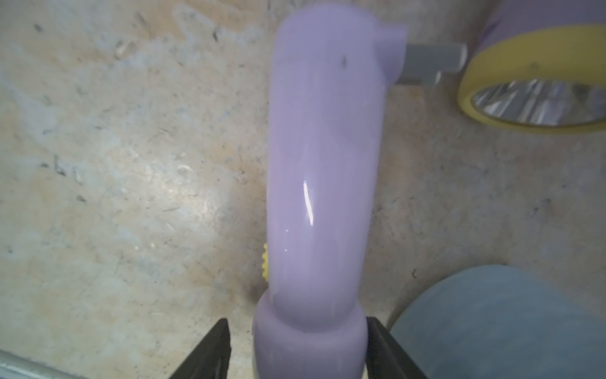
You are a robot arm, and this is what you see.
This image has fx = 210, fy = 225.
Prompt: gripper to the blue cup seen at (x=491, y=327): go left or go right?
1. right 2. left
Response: 1. right

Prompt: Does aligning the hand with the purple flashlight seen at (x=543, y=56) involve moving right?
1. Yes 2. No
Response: 1. Yes

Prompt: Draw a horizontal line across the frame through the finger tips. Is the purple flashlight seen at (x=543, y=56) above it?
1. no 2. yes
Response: 2. yes

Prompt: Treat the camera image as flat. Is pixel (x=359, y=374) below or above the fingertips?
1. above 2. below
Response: 2. below

